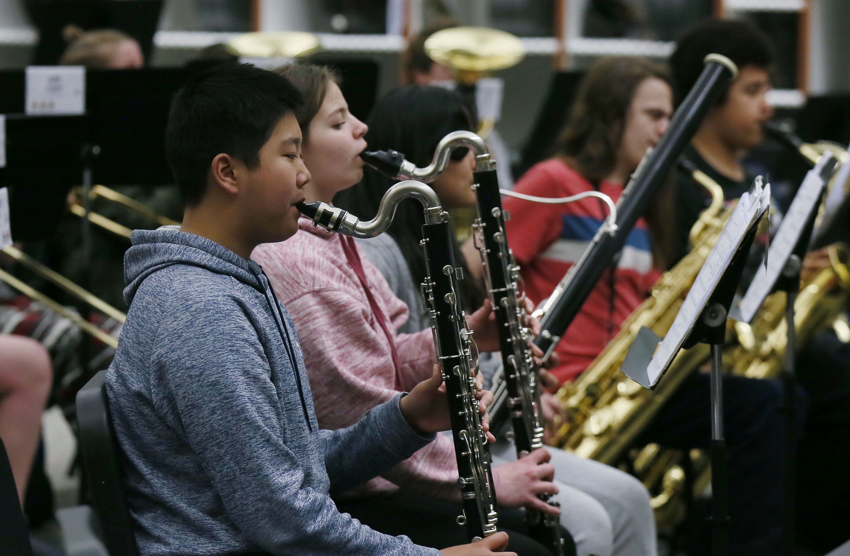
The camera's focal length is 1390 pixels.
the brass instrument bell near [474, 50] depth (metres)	4.1
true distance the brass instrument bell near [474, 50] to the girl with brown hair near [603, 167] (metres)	1.2
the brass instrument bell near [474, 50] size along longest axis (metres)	0.3
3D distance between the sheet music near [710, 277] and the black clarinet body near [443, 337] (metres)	0.4
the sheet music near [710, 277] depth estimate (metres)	2.1
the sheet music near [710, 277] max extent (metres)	0.4
